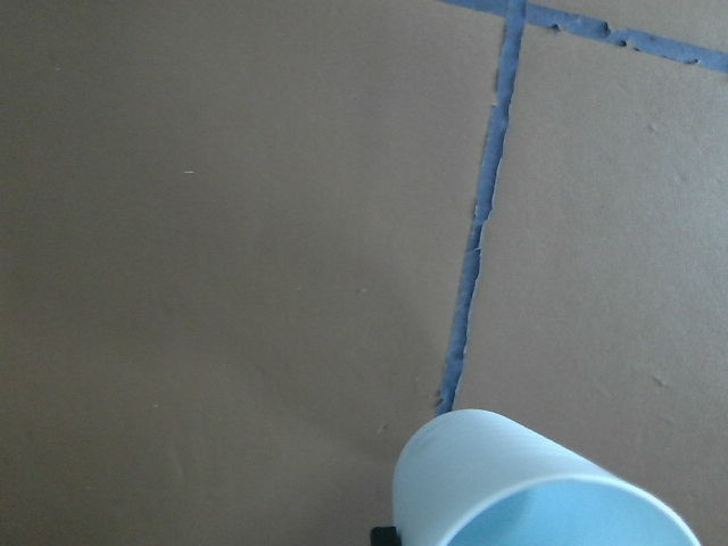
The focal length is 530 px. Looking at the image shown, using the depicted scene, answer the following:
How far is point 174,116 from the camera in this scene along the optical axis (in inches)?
9.15

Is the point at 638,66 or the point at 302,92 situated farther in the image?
the point at 638,66

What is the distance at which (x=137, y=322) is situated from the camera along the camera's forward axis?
0.760ft

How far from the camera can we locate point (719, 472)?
272 millimetres

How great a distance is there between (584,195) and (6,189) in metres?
0.262

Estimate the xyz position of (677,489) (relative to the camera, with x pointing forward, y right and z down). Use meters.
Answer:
(0.269, 0.160, 0.109)

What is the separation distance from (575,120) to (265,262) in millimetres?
164

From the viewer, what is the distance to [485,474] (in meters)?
0.172

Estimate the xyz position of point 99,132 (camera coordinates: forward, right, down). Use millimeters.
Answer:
(228, -114, -62)

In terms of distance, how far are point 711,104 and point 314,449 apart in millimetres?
262

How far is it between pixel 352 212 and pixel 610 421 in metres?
0.165

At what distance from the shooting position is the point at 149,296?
0.232m

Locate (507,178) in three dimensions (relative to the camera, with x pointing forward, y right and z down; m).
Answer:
(0.254, 0.069, -0.047)

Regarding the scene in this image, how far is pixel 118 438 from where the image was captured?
0.231 metres

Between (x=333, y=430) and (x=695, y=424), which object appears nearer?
(x=333, y=430)

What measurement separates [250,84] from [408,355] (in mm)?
143

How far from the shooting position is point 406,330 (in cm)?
24.8

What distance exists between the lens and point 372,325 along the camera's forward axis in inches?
9.68

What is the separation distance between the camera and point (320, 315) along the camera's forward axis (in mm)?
243

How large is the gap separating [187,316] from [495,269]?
5.68 inches

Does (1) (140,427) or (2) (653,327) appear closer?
(1) (140,427)
